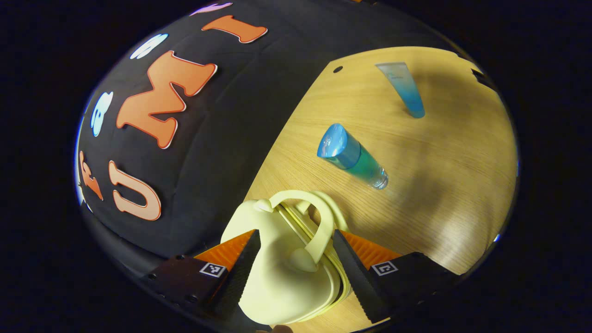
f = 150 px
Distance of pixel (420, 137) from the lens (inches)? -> Approx. 7.9 inches
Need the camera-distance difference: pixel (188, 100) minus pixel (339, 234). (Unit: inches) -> Approx. 10.3 inches
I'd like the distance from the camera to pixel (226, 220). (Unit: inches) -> Approx. 25.7 inches
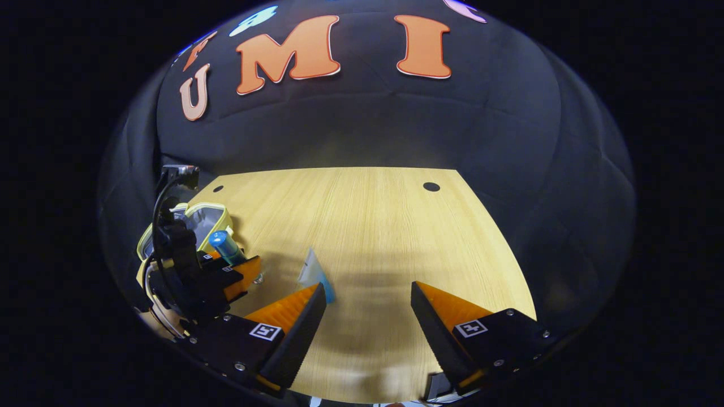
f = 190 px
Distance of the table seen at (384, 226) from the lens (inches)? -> Approx. 15.6 inches
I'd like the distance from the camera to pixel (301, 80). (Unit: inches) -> Approx. 15.6 inches
